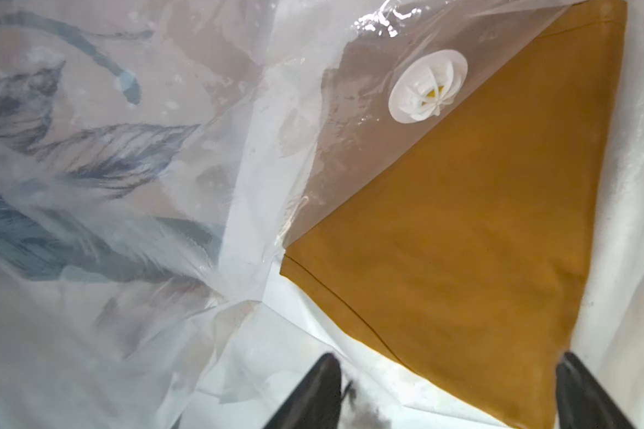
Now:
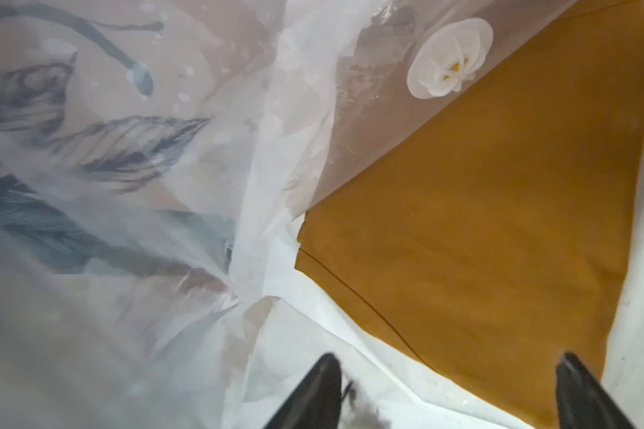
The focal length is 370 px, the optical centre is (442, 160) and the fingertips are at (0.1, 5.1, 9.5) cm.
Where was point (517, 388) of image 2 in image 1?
[486, 385]
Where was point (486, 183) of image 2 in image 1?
[462, 191]
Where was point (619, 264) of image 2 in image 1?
[580, 267]
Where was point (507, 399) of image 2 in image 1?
[478, 395]
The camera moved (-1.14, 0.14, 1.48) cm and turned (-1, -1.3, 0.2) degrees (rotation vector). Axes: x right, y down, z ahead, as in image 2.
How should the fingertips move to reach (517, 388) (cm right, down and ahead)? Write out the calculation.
In image 1: (486, 385)
Lens distortion: small
Corrected for the turn = (486, 385) rotated by (1, 1.3, -0.2) degrees = (495, 377)
Disparity in x = 495 - 517 = -22 px
Pixels from centre = 495 - 442 = 53 px
Depth = (focal length * move right - pixels from centre * move ahead) / disparity = (370 * (-1.14) - 53 * 1.48) / (-22) = (-421.8 - 78.44) / (-22) = -500.24 / (-22) = 22.7 cm
Right of the camera ~ 4.6 cm
Down from the camera ~ 13.1 cm
Offset = (right, down, depth) - fingertips = (4.6, 13.1, 22.7) - (0.1, 5.1, 9.5) = (4.5, 8.0, 13.2) cm
Would the fingertips close on that exact spot? no
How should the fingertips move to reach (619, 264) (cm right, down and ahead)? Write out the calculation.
In image 1: (580, 267)
Lens distortion: small
Corrected for the turn = (580, 267) rotated by (1, 1.3, -0.2) degrees = (589, 260)
Disparity in x = 589 - 619 = -30 px
Pixels from centre = 589 - 442 = 147 px
Depth = (focal length * move right - pixels from centre * move ahead) / disparity = (370 * (-1.14) - 147 * 1.48) / (-30) = (-421.8 - 217.56) / (-30) = -639.36 / (-30) = 21.3 cm
Right of the camera ~ 10.2 cm
Down from the camera ~ 5.6 cm
Offset = (right, down, depth) - fingertips = (10.2, 5.6, 21.3) - (0.1, 5.1, 9.5) = (10.1, 0.5, 11.8) cm
Would the fingertips close on that exact spot? no
